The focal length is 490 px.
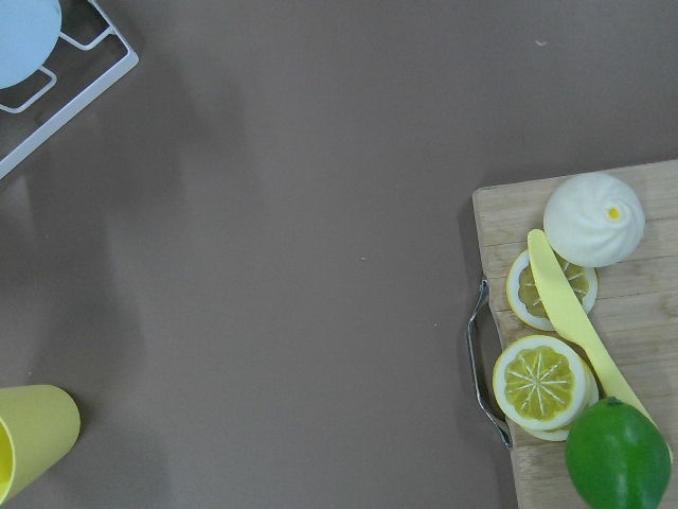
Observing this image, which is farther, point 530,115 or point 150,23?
point 150,23

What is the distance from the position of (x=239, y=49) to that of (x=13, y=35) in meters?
0.149

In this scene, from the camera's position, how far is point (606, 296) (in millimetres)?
329

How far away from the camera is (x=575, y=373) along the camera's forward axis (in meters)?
0.311

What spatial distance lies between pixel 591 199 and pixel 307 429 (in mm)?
242

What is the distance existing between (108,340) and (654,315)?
0.385 m

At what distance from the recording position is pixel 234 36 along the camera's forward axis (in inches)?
14.81

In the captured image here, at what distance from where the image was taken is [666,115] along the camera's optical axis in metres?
0.346

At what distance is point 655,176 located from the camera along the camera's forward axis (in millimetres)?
331

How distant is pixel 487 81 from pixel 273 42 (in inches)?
6.38

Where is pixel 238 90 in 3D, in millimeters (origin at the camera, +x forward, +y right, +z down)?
(373, -76, -126)

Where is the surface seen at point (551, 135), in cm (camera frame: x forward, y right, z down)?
(35.2, 15.1, -8.7)

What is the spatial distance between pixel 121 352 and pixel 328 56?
27.0 centimetres

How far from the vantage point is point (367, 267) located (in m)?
0.357

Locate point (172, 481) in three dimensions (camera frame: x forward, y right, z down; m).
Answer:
(0.358, -0.122, 0.163)

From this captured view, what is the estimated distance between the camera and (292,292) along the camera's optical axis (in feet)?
1.182

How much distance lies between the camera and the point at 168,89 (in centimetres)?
37.8

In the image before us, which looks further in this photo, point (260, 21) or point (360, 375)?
point (260, 21)

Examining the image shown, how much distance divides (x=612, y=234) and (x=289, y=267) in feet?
0.695

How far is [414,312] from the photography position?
352 millimetres
